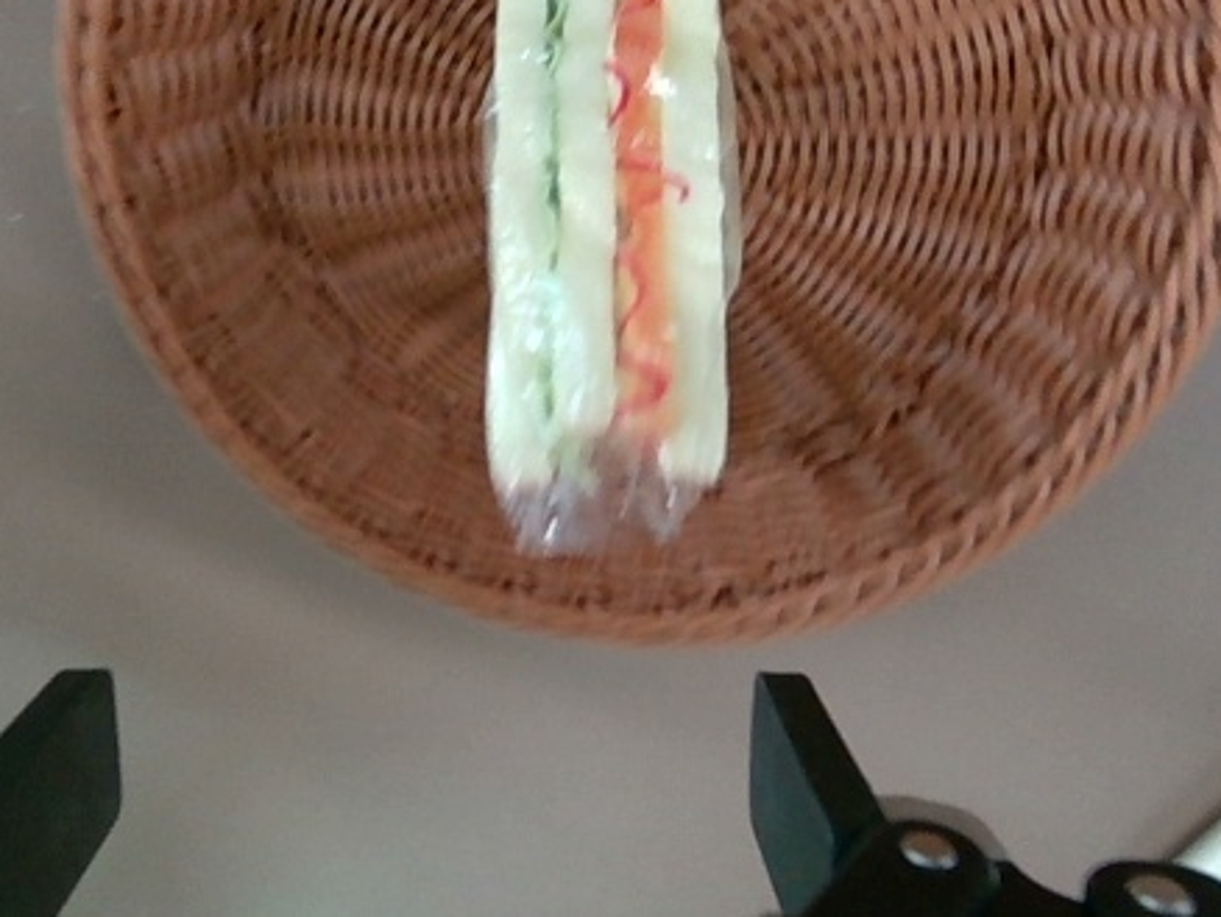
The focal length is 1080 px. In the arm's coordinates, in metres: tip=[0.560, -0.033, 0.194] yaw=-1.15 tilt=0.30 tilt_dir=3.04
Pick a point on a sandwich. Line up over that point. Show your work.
Sandwich: pixel (606, 202)
Where the gripper would land: (509, 468)
Error right in the picture ≈ 0.017 m
Error up in the picture ≈ 0.048 m
Picture right, in the arm's axes = (cos(yaw), sin(yaw)) = (cos(-1.15), sin(-1.15)) = (0.408, -0.913)
Picture up, in the arm's axes = (-sin(yaw), cos(yaw)) = (0.913, 0.408)
Move = error right × picture right + error up × picture up = 0.017 × (0.408, -0.913) + 0.048 × (0.913, 0.408) = (0.051, 0.004) m
New position = tip + move = (0.560, -0.033) + (0.051, 0.004) = (0.611, -0.029) m
Distance to move = √(0.051² + 0.004²) = 0.051 m
Lined up before the move (within 0.02 m)? 0.051 ≥ 0.02, so no
